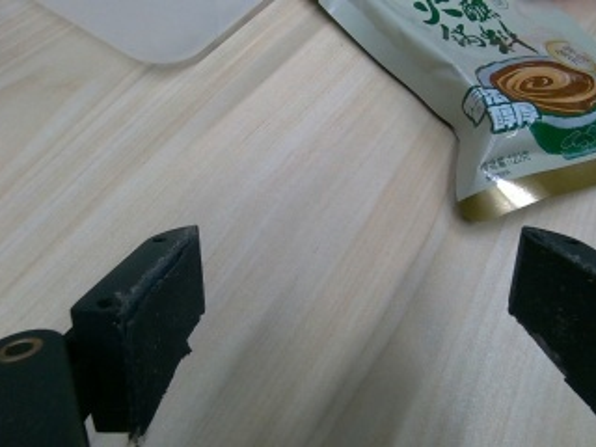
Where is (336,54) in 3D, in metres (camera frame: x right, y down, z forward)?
(0.018, -0.079, 0.188)

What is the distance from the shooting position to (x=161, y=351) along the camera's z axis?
0.248 ft

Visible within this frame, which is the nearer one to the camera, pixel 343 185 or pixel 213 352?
pixel 213 352

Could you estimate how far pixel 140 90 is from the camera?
17.3 cm

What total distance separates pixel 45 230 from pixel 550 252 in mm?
152

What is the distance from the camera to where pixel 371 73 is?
0.602 ft

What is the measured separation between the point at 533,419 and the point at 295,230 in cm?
9.6

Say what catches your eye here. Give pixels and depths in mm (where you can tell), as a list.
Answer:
- green-and-white sauce packet (524, 84): 158 mm
- clear plastic container (159, 23)

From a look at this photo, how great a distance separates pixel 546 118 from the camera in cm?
14.6

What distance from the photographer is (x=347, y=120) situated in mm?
170

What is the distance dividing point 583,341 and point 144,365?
7.8 centimetres

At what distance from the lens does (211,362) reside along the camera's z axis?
0.124 m

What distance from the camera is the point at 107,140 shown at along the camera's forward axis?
0.529 ft

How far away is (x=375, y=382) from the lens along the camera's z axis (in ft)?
0.401

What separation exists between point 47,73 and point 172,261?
0.144m

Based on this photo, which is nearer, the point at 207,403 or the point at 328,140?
the point at 207,403

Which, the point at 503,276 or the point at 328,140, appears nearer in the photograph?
the point at 503,276

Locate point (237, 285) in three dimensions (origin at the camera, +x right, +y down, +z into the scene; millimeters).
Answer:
(-20, 21, 136)
